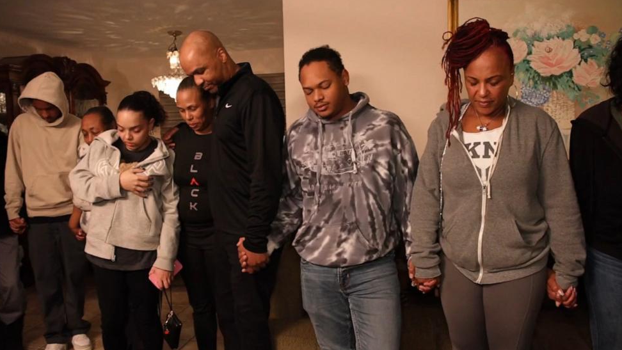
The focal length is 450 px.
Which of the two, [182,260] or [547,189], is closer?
[547,189]

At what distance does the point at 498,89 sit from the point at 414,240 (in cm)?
49

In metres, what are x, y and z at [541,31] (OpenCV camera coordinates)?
(1.01, -0.63, 2.00)

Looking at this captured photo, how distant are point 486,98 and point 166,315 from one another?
2.59 meters

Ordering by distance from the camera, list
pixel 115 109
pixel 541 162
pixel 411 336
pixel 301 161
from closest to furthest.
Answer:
pixel 541 162 → pixel 301 161 → pixel 411 336 → pixel 115 109

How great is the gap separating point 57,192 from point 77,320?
0.72 m

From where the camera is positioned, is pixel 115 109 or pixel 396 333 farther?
pixel 115 109

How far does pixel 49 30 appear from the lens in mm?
4367

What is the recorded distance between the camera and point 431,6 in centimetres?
209

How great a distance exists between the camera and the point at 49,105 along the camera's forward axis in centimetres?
241

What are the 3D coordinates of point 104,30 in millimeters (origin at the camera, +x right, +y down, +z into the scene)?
(-2001, -1402, 4393)

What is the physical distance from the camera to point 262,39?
488cm

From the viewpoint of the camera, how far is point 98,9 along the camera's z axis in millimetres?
3724

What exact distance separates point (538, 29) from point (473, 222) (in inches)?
47.5

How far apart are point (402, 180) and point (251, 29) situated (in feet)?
11.2

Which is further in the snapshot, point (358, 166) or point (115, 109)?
point (115, 109)

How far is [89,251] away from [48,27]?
131 inches

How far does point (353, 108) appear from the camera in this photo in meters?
1.49

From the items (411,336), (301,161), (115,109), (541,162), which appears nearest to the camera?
(541,162)

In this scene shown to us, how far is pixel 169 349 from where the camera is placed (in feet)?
8.25

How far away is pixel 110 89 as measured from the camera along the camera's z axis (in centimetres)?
575

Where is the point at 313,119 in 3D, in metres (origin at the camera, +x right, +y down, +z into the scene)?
(0.01, -0.18, 1.52)

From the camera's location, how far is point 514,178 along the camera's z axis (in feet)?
3.98
